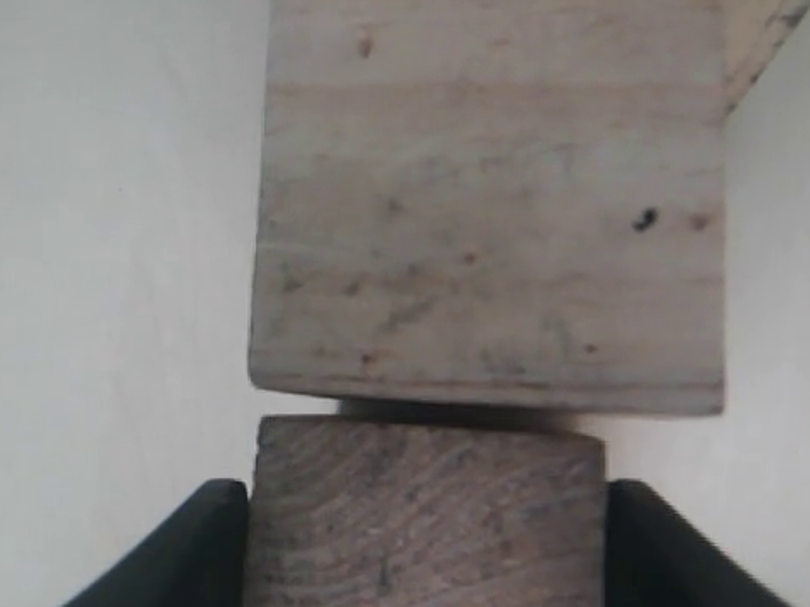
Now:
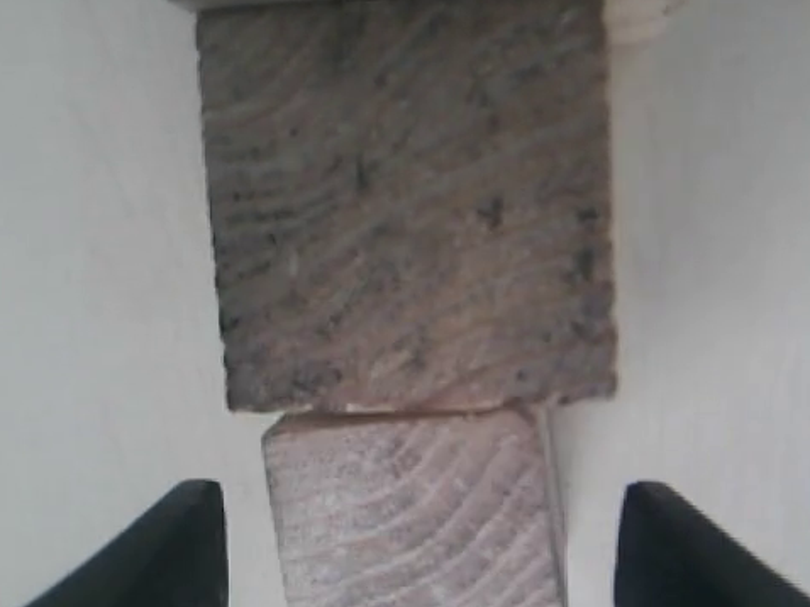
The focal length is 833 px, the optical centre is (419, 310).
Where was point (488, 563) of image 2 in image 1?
out of view
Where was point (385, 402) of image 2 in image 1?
out of view
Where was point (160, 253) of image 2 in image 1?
hidden
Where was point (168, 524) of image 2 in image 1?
on the gripper
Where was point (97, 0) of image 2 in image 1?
[160, 324]
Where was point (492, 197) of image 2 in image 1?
out of view
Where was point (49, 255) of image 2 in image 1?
[64, 544]
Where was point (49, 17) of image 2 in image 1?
[114, 332]
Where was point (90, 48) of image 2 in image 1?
[145, 363]
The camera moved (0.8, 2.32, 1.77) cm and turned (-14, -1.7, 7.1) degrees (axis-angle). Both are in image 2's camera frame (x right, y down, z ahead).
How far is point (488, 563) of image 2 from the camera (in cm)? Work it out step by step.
Same point in image 1: out of view, so can't triangulate
Depth ≈ 11.1 cm
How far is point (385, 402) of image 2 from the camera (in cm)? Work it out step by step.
Same point in image 1: out of view, so can't triangulate
Depth ≈ 10.1 cm
